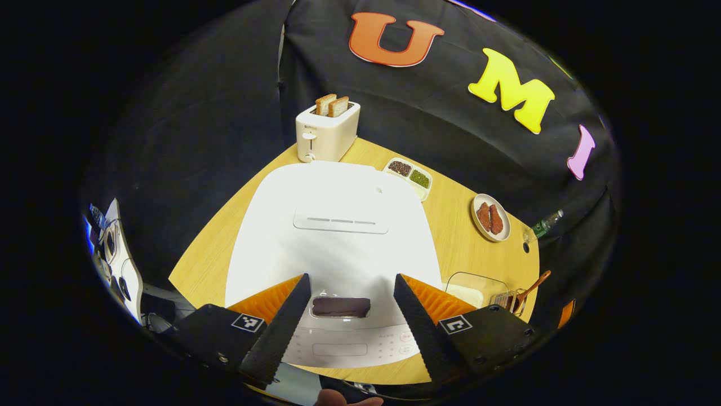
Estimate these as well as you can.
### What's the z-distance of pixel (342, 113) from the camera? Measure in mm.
407 mm

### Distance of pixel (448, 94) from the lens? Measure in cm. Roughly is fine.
42 cm

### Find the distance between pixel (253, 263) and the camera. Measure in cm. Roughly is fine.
16 cm

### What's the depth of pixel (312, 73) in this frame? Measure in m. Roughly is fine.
0.47 m

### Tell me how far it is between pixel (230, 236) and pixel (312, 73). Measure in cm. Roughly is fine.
65 cm

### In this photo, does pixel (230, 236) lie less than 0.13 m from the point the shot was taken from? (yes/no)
no

